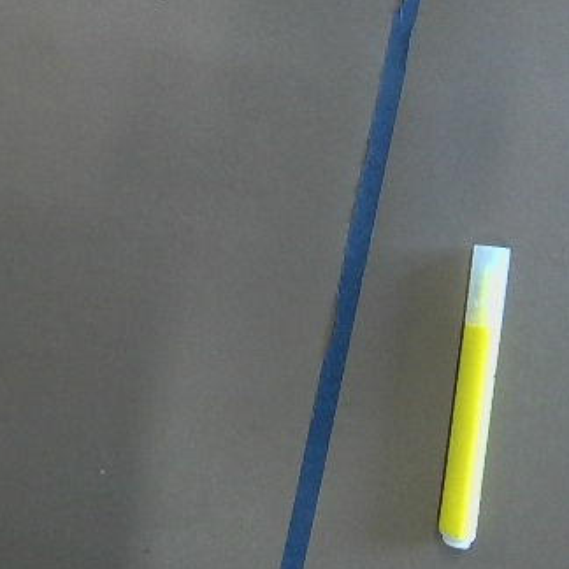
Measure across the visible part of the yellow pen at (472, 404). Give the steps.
Actual span ≈ 13.2 cm
Edges: (455, 546), (492, 247)
Span in pixels = √((492 − 455)² + (546 − 247)²) = 301 px
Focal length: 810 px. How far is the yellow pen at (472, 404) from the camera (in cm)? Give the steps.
Distance from the camera = focal length × actual span ÷ span in pixels = 810 × 13.2 ÷ 301 = 35.5 cm
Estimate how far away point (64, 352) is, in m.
0.373
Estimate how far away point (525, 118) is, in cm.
36.3
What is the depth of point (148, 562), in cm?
37.0
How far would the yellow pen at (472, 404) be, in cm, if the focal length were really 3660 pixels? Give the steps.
Distance from the camera = focal length × actual span ÷ span in pixels = 3660 × 13.2 ÷ 301 = 160.5 cm
